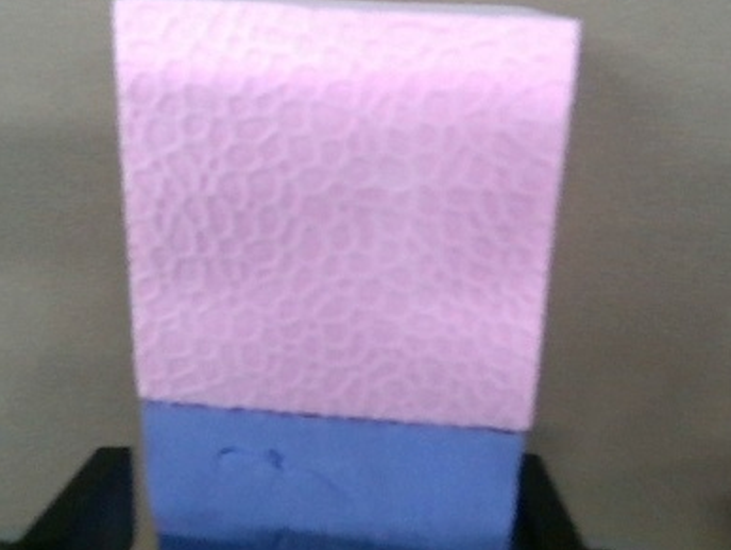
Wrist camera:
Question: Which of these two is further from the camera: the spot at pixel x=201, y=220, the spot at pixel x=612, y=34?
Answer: The spot at pixel x=612, y=34.

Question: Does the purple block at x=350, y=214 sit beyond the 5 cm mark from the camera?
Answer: Yes.

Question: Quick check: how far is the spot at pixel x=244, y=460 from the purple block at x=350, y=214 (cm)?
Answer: About 4.3 cm.

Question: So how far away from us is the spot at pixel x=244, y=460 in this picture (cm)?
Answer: About 11.5 cm.

